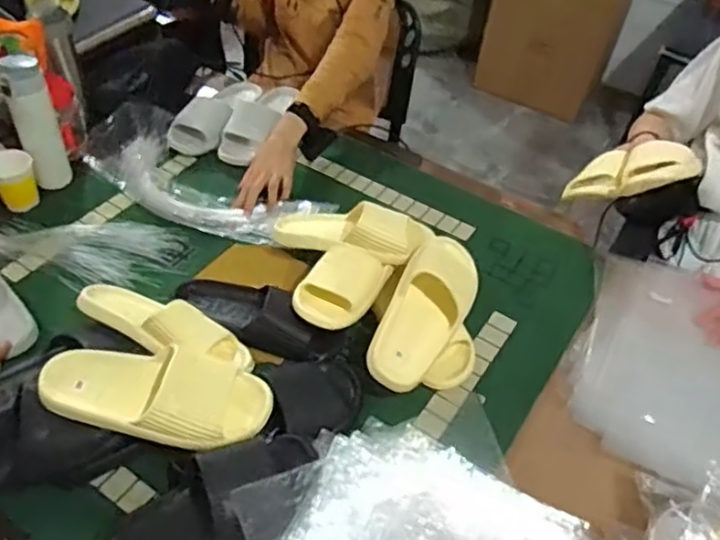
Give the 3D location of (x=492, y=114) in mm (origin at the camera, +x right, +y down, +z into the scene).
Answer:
(466, -541, 2348)

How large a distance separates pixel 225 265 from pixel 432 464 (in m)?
0.452

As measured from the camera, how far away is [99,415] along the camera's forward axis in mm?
744

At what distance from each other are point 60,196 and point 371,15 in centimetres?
65.0

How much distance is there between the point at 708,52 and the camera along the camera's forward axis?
119.5 cm

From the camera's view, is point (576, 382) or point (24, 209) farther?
point (24, 209)

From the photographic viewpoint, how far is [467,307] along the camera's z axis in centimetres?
89.9

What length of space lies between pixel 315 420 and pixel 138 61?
0.842 metres

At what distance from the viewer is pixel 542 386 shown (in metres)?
0.911

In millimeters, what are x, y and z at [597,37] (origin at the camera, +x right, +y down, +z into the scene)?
(747, -730, 2121)

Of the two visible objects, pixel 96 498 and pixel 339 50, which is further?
pixel 339 50

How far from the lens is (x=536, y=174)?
222.2cm

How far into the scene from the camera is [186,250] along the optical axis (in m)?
1.040

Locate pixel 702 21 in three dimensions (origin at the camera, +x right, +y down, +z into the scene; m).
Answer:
(1.078, -0.779, 2.128)

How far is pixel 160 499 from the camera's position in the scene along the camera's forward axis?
0.726m

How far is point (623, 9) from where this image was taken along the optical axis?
2.094 m

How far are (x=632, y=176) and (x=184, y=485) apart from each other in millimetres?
795

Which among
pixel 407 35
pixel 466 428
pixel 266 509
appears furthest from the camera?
pixel 407 35

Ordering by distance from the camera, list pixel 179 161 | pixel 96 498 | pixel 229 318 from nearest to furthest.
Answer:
pixel 96 498 < pixel 229 318 < pixel 179 161

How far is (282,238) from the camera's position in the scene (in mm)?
993

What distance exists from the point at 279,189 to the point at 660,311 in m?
0.639

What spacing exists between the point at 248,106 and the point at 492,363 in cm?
64.4
